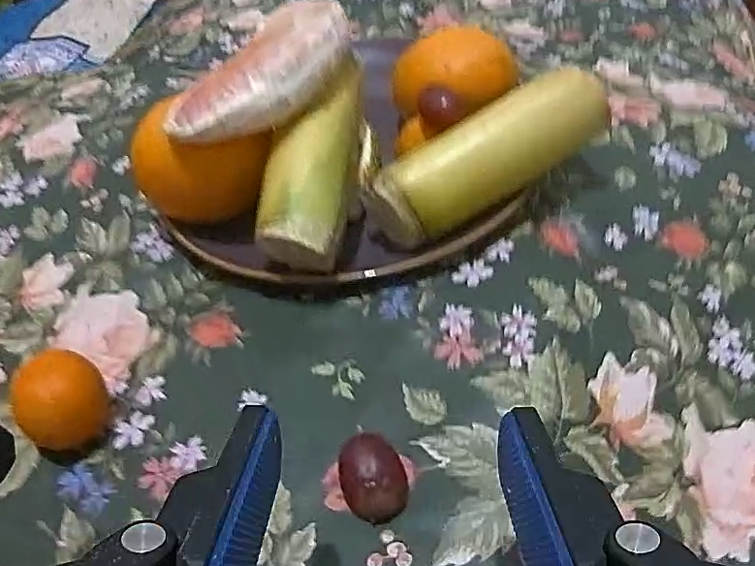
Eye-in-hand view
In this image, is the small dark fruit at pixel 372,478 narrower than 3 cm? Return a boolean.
true

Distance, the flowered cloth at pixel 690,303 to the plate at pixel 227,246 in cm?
Around 19.9 cm, point to point.

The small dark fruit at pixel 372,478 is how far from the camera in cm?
I'd estimate 16.9 cm.

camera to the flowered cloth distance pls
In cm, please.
Depth: 22.6 cm.

